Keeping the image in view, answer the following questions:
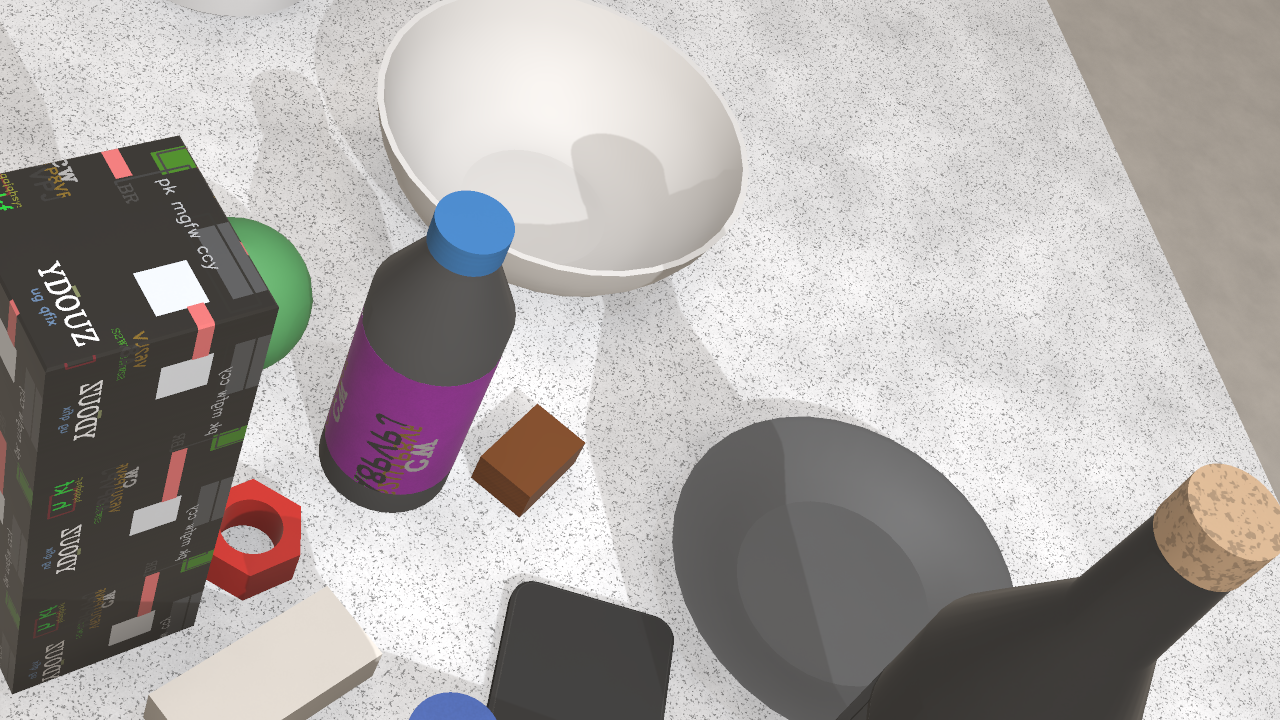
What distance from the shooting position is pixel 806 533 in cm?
78.9

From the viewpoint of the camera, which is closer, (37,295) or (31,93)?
(37,295)

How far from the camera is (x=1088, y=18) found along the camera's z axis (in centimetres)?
243.0

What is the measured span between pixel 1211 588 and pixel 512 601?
328 mm

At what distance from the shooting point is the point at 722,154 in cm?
84.9

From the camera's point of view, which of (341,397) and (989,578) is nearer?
(341,397)

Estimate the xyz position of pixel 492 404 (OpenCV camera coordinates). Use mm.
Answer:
(-67, 20, 779)

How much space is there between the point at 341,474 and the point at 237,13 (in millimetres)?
275

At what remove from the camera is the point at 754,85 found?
96.8 centimetres

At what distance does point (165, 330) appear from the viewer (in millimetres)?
496

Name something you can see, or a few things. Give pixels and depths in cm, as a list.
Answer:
- plate (821, 557): 78.3 cm
- bowl (564, 138): 88.4 cm

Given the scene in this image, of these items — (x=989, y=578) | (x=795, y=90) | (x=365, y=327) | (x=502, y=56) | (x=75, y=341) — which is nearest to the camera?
(x=75, y=341)

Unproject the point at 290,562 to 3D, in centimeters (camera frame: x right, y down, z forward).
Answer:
(-13.8, 8.0, 68.0)

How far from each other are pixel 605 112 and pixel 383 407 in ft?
0.88

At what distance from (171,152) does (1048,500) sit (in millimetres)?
490

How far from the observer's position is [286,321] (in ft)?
2.33

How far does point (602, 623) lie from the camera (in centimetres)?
72.1

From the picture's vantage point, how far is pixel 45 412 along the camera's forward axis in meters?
0.49
